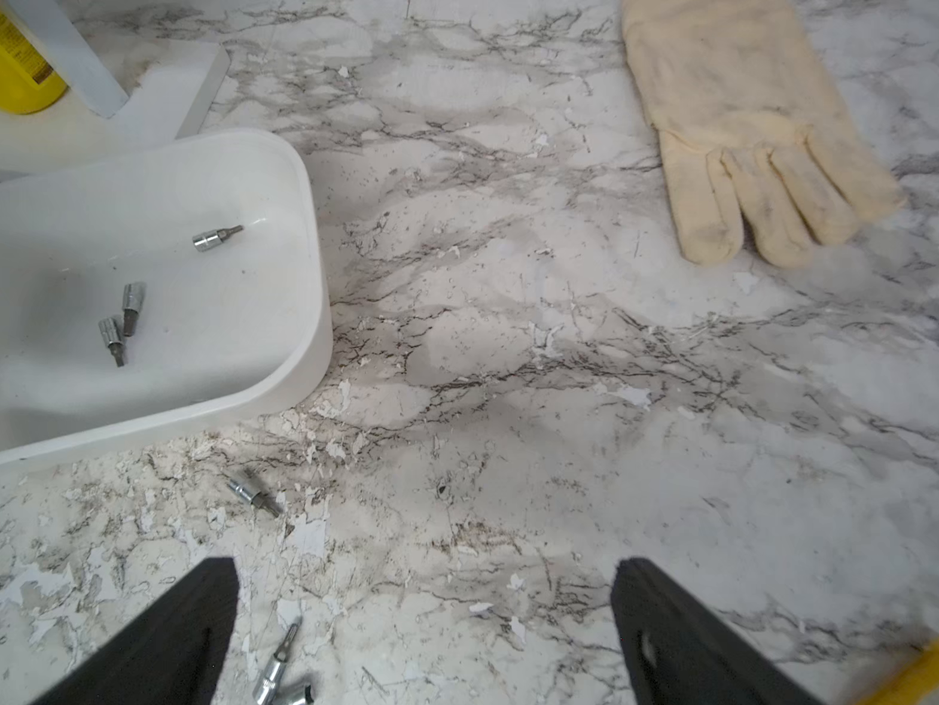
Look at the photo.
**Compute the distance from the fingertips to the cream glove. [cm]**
34.8

